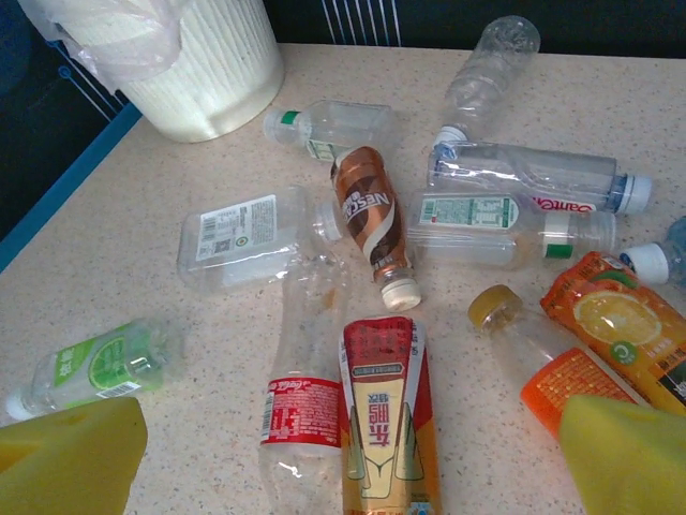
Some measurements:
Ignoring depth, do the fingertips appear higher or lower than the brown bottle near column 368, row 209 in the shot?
The fingertips are lower in the shot.
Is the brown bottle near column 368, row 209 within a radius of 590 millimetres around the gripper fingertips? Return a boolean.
True
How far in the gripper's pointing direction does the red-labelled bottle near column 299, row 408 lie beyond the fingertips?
Around 15.0 centimetres to go.
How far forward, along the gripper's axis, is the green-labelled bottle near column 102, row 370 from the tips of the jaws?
Around 21.6 centimetres forward.
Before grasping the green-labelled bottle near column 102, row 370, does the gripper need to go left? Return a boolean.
True
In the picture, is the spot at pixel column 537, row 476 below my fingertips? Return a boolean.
True.
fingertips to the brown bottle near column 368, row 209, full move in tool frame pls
Go 1.9 centimetres right, 5.4 centimetres down and 29.5 centimetres forward.
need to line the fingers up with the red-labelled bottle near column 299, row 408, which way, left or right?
My answer: left.
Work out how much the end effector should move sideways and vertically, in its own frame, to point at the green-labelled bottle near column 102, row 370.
Shift 21.5 centimetres left and 17.4 centimetres down.
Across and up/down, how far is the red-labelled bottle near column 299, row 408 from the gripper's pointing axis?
You'd move 3.4 centimetres left and 15.0 centimetres down.
